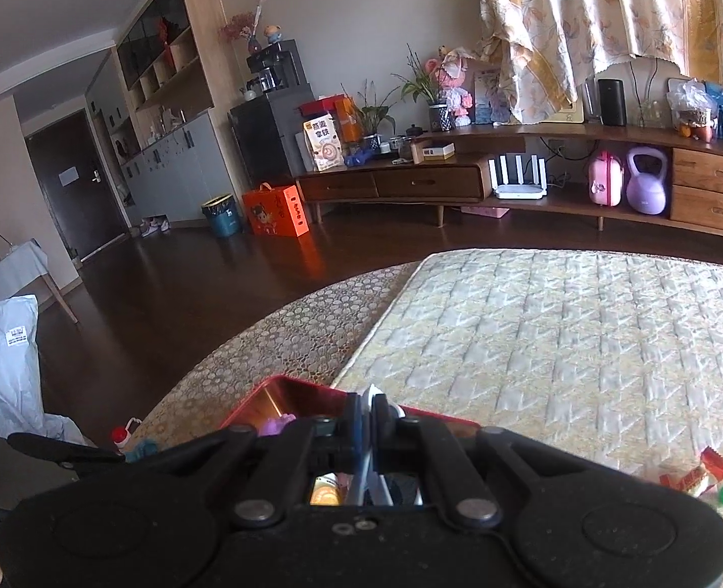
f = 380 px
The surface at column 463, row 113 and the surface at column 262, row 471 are 1.93 metres apart.
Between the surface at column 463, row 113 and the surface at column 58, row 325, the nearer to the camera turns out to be the surface at column 463, row 113.
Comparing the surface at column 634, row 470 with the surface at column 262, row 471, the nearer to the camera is the surface at column 262, row 471.
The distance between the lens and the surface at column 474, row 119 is 1.68 metres.
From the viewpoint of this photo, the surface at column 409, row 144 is 1.70 metres away.
